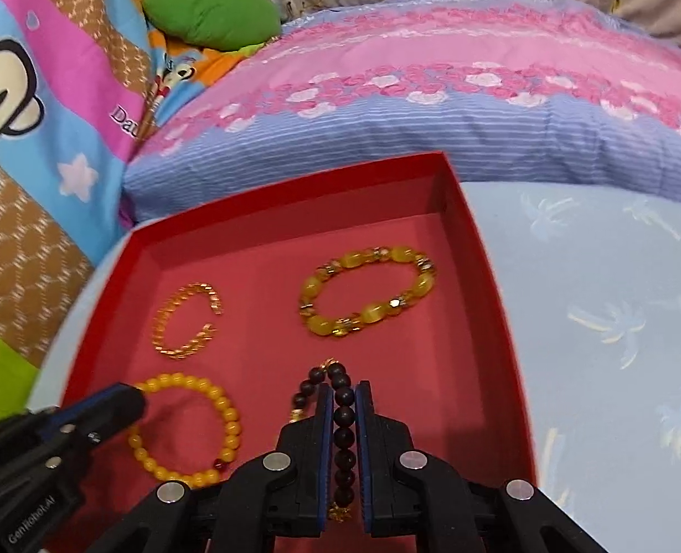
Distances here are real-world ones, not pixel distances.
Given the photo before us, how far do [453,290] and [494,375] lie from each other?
0.060 metres

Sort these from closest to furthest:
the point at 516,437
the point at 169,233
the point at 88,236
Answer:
1. the point at 516,437
2. the point at 169,233
3. the point at 88,236

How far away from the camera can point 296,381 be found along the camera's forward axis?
0.568ft

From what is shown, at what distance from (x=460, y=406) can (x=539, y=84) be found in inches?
12.42

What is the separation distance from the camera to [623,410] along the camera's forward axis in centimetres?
11.2

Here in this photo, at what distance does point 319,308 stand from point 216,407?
3.30 inches

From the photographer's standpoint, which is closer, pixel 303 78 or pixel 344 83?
pixel 344 83

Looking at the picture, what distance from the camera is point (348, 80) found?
35.0 centimetres

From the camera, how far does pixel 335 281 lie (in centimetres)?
21.0

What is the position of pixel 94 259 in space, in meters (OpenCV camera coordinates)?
(-0.296, -0.028, 0.337)

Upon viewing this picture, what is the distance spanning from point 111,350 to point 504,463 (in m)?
0.243

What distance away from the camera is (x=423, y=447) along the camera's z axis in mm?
135

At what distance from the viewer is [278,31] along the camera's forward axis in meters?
0.696

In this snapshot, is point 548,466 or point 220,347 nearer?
point 548,466

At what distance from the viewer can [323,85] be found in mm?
358

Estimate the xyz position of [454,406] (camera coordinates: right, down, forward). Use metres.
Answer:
(0.052, 0.058, 0.143)

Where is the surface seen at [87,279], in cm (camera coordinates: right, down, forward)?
(-29.8, -0.4, 32.6)

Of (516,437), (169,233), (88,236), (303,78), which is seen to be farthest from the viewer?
(303,78)

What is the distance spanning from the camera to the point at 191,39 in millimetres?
568

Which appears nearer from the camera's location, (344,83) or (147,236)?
(147,236)

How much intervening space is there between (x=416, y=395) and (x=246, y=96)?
42.7 centimetres

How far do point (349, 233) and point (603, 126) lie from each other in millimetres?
239

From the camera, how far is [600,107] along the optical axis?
8.78 inches
